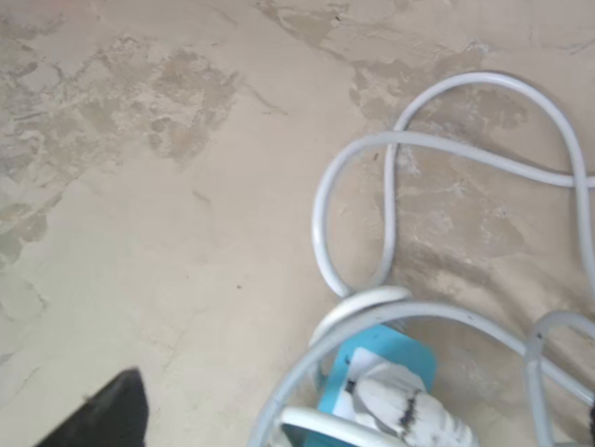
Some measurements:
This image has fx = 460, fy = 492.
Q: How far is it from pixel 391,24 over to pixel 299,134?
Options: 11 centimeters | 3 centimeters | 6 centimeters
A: 11 centimeters
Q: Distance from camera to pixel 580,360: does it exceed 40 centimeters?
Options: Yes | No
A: No
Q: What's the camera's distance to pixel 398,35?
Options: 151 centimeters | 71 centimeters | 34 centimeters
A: 34 centimeters
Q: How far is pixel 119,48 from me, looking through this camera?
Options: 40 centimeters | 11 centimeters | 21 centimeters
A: 40 centimeters
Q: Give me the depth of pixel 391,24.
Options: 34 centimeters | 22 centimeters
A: 34 centimeters
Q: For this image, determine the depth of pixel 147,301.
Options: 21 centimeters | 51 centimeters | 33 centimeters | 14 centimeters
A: 33 centimeters
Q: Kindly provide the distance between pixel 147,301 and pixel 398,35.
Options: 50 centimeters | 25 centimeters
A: 25 centimeters
